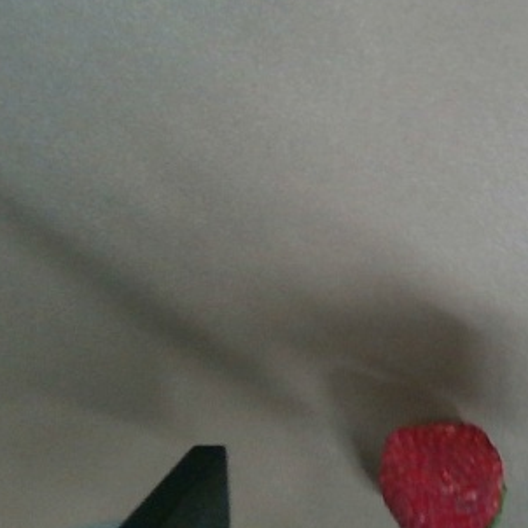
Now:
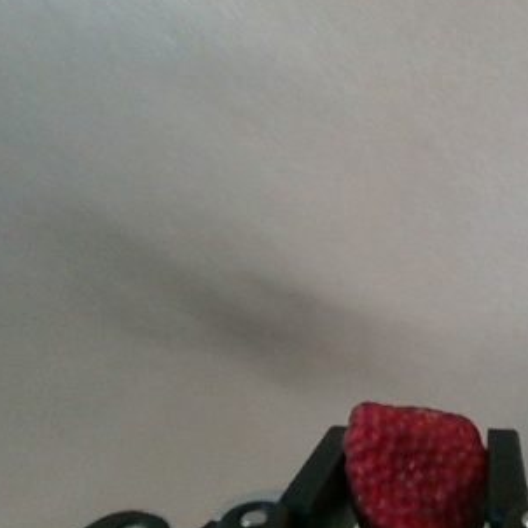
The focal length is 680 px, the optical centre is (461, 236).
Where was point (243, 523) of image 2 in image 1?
on the gripper
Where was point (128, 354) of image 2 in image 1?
[26, 265]
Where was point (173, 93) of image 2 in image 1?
out of view
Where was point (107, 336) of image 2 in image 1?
out of view
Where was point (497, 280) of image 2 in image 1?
[522, 213]
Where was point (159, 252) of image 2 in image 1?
[77, 132]
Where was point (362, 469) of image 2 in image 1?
moved
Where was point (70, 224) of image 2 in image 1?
out of view
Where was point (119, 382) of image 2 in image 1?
[12, 301]
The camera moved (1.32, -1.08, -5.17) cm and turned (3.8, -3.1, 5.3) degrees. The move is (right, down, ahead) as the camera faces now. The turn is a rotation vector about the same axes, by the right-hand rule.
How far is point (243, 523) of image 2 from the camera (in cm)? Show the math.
Same point in image 1: it moves with the camera, so can't triangulate
Depth ≈ 11.5 cm
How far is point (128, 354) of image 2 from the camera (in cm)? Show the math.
Same point in image 1: (26, 265)
Lens distortion: too large to triangulate
Depth ≈ 21.8 cm
